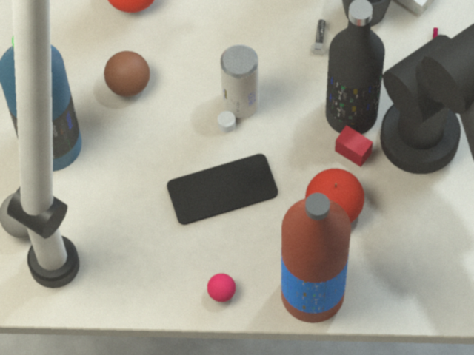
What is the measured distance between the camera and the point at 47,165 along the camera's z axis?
2.17 metres

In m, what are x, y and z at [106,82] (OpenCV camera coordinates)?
(-0.188, -0.137, 2.537)

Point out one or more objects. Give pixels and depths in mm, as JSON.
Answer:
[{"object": "cylinder", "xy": [227, 121], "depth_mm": 2526}, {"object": "ball", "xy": [127, 73], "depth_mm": 2514}]

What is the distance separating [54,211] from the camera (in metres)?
2.25

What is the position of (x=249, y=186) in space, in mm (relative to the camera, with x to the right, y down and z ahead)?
(18, 12, 2498)

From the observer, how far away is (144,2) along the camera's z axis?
2581 mm

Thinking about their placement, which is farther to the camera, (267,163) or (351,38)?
(267,163)

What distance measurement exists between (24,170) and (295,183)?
0.48 meters

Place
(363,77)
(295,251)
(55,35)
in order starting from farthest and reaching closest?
(55,35), (363,77), (295,251)

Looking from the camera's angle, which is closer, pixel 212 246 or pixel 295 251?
pixel 295 251

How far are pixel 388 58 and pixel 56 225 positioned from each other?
0.59 metres

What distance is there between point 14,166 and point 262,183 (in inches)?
14.04

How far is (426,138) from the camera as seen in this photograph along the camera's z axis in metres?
2.45

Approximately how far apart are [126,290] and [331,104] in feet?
1.27

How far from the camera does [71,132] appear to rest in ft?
8.05

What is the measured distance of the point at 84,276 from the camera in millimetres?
2456

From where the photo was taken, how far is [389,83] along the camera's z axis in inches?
92.90

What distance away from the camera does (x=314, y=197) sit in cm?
215.9
